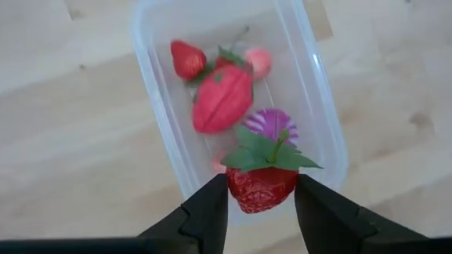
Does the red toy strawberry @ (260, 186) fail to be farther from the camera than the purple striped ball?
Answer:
Yes.
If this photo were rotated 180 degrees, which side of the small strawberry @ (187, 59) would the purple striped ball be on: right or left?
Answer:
Left.
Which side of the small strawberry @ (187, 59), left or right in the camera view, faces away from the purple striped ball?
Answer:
Left.
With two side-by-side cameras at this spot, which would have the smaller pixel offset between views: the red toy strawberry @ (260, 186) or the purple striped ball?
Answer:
The purple striped ball.
